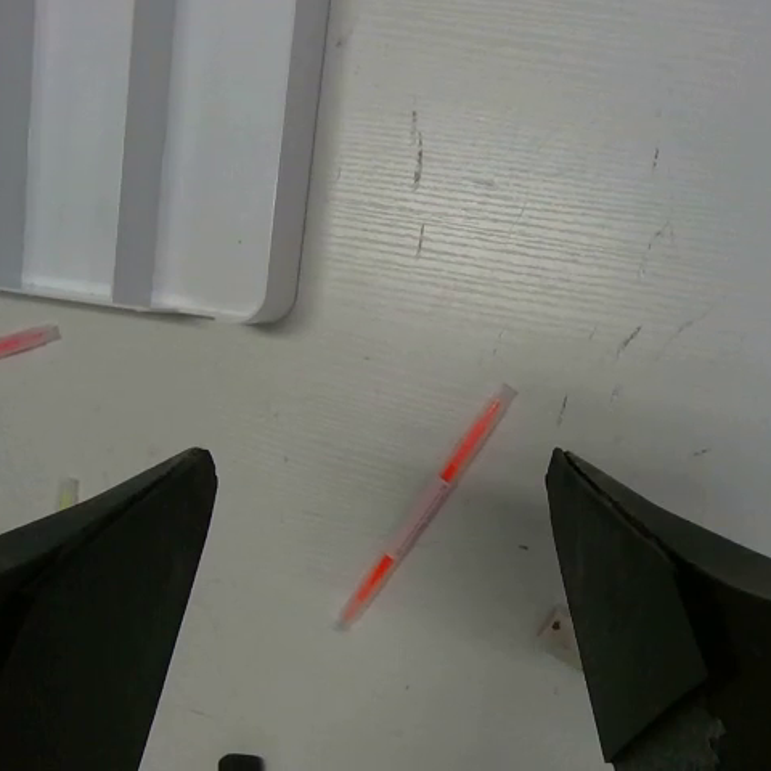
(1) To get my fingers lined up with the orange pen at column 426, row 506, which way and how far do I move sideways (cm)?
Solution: right 1.5 cm
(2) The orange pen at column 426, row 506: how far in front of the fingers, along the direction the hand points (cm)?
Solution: roughly 7.3 cm
